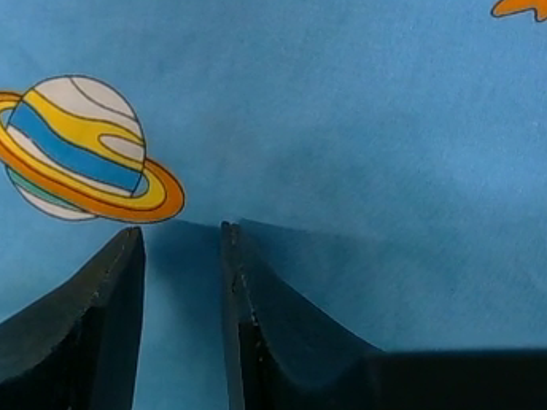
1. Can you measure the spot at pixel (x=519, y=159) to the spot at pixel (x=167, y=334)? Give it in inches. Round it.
About 4 in, straight-line.
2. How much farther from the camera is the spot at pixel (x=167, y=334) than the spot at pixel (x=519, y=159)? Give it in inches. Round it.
I'd say 1 in.
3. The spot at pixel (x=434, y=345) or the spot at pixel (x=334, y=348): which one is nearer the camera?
That's the spot at pixel (x=334, y=348).
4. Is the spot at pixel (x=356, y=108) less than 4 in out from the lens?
No.
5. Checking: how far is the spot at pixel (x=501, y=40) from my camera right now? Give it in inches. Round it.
Maybe 5 in.
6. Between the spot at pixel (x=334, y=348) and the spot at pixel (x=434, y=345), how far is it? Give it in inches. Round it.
Close to 3 in.
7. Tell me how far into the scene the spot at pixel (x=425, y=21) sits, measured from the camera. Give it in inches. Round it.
About 5 in.
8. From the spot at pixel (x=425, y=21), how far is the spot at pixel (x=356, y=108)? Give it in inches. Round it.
About 1 in apart.
